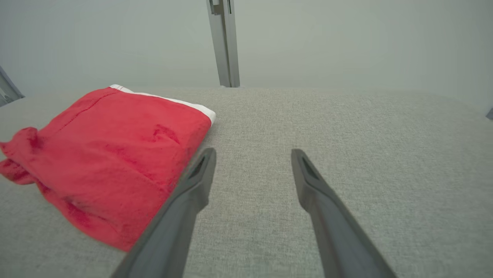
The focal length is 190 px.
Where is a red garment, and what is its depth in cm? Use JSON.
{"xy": [103, 160], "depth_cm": 16.2}
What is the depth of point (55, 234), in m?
0.165
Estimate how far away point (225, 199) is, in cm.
18.1
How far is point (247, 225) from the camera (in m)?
0.163
